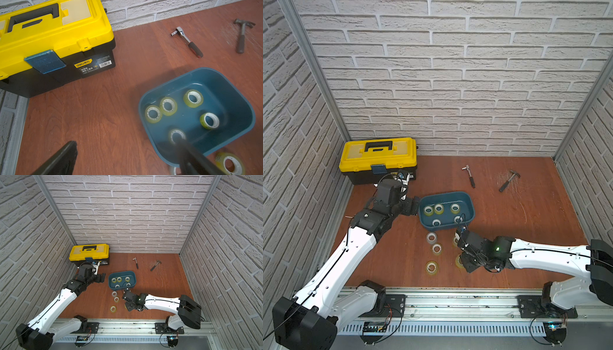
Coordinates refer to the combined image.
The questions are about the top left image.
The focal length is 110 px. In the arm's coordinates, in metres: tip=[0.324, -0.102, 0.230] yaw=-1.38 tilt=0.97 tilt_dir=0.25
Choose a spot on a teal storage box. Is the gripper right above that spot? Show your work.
Teal storage box: at (240, 104)
Spot straight below the gripper: (135, 143)
Error right in the image ≈ 0.260 m
Error up in the image ≈ 0.076 m
Image right, in the arm's axes = (cos(yaw), sin(yaw)) = (cos(-1.38), sin(-1.38)) = (0.190, -0.982)
Image up, in the arm's axes = (-sin(yaw), cos(yaw)) = (0.982, 0.190)
Move = error right · image right + error up · image up = 0.260 · (0.190, -0.982) + 0.076 · (0.982, 0.190) = (0.124, -0.241) m
Goal = tip + move = (0.324, -0.102) + (0.124, -0.241) = (0.448, -0.343) m
Distance to move = √(0.124² + (-0.241)²) = 0.271 m
Lined up (within 0.02 m)? 0.271 ≥ 0.02, so no
